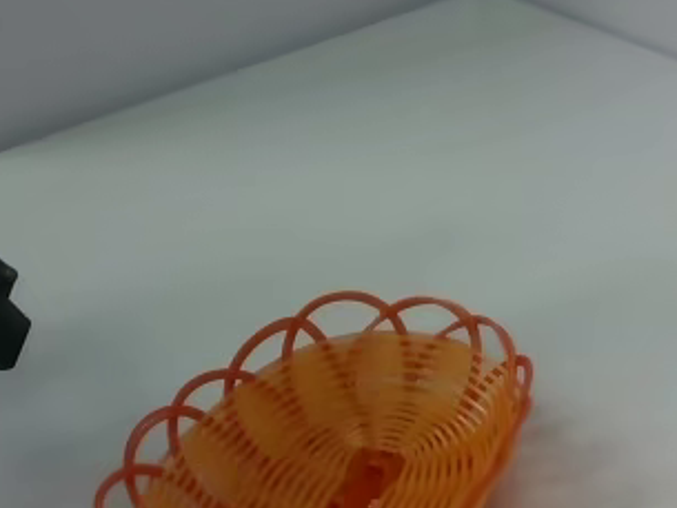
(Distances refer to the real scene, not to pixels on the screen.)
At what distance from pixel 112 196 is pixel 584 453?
1.213 feet

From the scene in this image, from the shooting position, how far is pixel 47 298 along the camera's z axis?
66.1 centimetres

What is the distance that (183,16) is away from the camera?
0.881 m

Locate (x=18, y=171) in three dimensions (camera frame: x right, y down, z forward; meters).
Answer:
(-0.198, -0.051, 0.822)

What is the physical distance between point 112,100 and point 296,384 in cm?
43.5

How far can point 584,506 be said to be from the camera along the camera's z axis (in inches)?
17.68

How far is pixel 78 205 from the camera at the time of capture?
757 millimetres

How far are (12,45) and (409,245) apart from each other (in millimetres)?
346

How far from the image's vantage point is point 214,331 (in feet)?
1.966

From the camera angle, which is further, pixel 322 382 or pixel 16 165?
pixel 16 165

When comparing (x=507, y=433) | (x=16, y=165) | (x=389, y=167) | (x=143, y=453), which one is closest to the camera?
(x=507, y=433)

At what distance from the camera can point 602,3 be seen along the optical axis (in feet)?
2.667

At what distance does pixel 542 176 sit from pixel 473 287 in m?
0.106

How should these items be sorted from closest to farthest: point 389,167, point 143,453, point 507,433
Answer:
point 507,433 < point 143,453 < point 389,167

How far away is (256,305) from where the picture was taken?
612 mm

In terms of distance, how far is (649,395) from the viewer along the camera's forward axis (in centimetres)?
49.5

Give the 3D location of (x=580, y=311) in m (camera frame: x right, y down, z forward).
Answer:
(0.098, 0.024, 0.554)

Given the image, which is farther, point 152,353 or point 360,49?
point 360,49

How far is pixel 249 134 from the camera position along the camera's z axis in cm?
79.7

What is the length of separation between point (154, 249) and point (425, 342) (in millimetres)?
229

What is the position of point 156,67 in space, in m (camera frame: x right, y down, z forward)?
(-0.121, -0.124, 0.887)

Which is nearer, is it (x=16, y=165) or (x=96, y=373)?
(x=96, y=373)

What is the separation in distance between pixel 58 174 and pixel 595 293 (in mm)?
371
